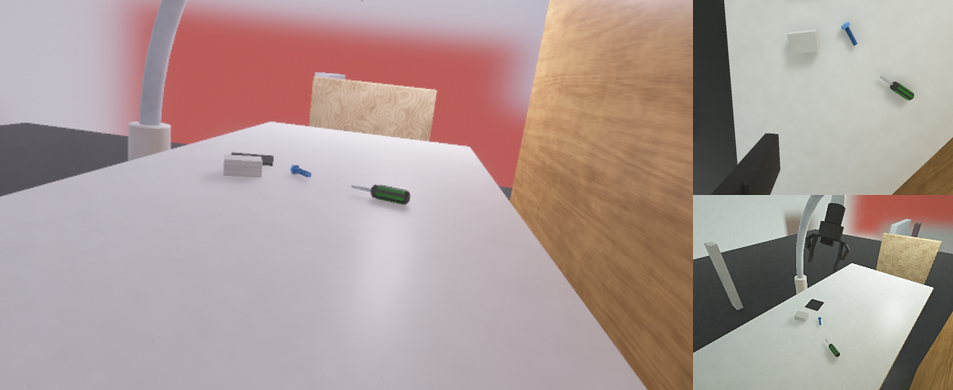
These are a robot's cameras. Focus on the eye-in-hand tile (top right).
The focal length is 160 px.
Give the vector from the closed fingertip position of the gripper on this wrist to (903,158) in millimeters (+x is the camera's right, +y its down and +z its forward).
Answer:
(232, 163, 431)

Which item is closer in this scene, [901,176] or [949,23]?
[949,23]

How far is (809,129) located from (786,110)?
0.10m

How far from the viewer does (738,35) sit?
387 millimetres

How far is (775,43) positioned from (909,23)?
0.29m

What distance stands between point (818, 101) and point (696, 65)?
5.140ft

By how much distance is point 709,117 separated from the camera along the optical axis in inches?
72.89

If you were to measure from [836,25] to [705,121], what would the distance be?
213.5 centimetres

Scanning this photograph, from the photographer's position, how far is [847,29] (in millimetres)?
330

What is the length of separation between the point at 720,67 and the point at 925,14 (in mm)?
1605

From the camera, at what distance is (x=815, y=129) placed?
0.51 metres

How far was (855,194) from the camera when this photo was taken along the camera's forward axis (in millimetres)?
680

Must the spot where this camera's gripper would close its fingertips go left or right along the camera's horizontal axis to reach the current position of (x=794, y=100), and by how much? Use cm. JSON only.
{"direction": "left", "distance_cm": 10.9}

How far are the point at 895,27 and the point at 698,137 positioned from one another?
2.57 metres

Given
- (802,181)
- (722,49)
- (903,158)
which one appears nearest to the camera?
(903,158)

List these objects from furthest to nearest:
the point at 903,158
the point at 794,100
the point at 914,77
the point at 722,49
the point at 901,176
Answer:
the point at 722,49 > the point at 901,176 > the point at 903,158 > the point at 794,100 > the point at 914,77

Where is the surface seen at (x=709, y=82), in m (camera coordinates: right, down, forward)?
(-1.103, -0.145, 1.571)

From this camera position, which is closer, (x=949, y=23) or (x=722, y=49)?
(x=949, y=23)

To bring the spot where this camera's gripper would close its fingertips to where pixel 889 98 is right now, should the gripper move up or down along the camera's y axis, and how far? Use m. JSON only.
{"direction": "up", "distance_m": 0.029}

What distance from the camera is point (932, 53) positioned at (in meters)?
0.34

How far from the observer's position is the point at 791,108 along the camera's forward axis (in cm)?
48.3

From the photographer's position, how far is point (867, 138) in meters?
0.50

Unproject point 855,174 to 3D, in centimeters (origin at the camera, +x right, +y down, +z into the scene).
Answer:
(12.2, 28.9, 60.6)

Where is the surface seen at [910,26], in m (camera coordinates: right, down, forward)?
(0.172, -0.140, 0.319)

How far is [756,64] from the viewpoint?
0.42 m

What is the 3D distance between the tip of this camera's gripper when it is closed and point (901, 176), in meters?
0.60
